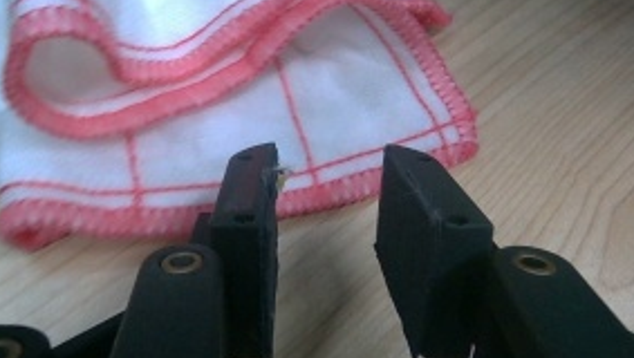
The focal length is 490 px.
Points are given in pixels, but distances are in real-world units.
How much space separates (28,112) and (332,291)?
0.079 meters

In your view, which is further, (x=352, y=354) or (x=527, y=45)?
(x=527, y=45)

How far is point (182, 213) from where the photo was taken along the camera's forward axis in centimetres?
11.4

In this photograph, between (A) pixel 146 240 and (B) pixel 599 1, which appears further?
(B) pixel 599 1

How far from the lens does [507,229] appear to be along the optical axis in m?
0.131

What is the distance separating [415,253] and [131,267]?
0.230 ft

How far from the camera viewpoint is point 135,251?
0.381ft

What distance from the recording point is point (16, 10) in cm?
8.6

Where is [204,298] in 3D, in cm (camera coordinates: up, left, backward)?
(-1.5, 1.4, -6.1)

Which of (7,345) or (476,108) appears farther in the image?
(476,108)

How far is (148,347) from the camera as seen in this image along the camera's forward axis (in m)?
0.053

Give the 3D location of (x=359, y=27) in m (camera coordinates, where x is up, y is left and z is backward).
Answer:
(0.043, -0.012, -0.138)

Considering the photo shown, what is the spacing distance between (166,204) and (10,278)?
41 millimetres

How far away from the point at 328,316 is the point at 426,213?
0.049 meters

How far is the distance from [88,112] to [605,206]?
0.137m

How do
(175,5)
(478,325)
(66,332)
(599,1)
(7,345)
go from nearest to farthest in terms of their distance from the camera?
(7,345) → (478,325) → (66,332) → (175,5) → (599,1)

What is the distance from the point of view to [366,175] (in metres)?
0.130

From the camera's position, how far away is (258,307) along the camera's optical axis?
0.074m

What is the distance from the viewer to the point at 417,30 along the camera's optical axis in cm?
13.5

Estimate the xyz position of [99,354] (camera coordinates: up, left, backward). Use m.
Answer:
(-0.023, 0.029, -0.062)

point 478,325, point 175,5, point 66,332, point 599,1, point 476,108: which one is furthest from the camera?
point 599,1

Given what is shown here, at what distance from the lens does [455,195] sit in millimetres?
80

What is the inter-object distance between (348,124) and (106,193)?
6.6 cm
